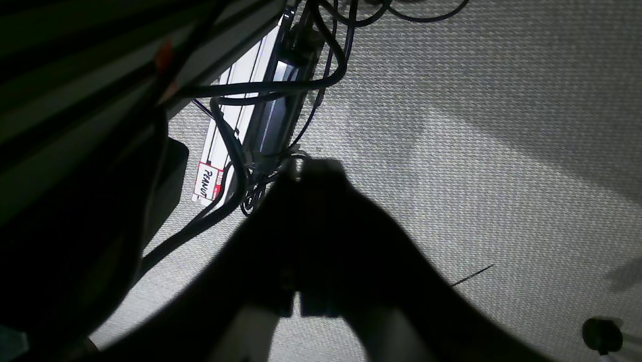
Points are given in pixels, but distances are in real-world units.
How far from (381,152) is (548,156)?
0.815ft

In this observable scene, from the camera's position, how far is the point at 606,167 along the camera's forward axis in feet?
1.84

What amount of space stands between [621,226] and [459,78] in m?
0.39

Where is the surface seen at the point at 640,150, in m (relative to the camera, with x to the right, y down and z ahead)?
(0.464, -0.043, 0.541)

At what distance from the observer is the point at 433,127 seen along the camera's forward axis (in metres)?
0.56

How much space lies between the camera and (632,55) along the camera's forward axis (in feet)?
1.56

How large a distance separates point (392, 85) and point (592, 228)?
0.43 meters

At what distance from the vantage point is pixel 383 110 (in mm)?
553

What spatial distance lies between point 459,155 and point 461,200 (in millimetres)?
89

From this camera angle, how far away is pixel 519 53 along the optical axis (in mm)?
492

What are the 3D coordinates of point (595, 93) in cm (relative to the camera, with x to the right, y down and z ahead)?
(37.1, -11.8, 50.6)

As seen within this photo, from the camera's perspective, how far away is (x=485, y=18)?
1.561ft

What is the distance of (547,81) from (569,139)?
101 millimetres

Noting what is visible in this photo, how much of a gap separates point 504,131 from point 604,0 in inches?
7.39

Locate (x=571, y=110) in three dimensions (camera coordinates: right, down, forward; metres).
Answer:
(0.348, -0.098, 0.522)

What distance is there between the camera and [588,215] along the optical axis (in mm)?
612

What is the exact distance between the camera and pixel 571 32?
0.47m

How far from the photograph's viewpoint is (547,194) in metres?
0.60
